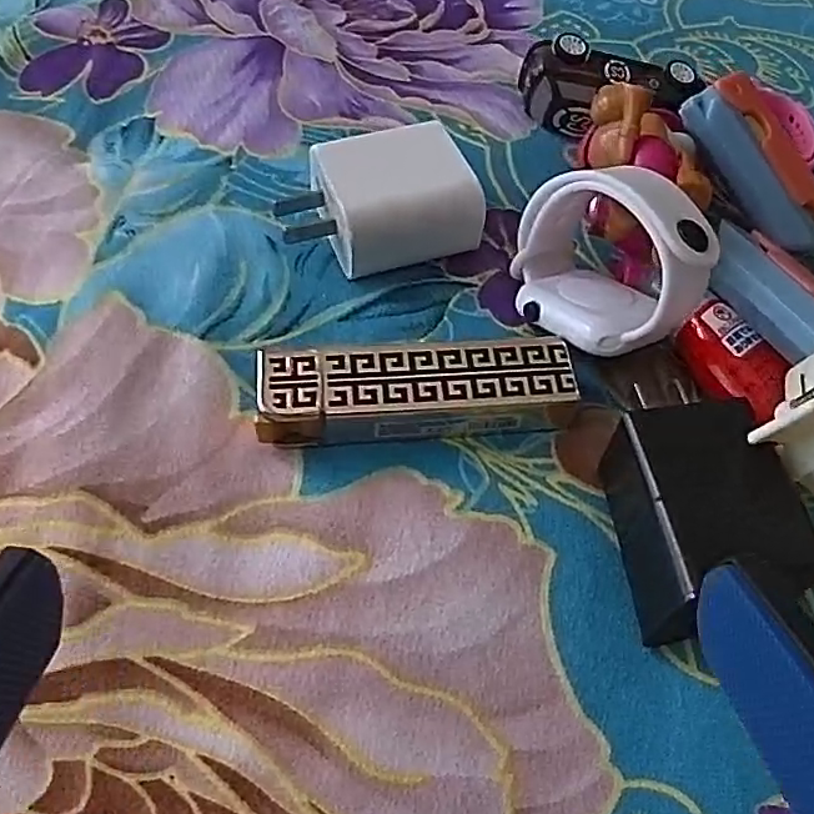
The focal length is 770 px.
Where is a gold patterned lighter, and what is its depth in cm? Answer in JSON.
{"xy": [336, 393], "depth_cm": 18.4}
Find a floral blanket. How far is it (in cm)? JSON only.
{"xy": [350, 777], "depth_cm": 14.1}
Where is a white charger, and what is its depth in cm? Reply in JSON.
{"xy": [398, 196], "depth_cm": 21.5}
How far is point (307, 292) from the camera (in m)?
0.221
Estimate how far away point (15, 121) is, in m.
0.266
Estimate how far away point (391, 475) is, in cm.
18.6
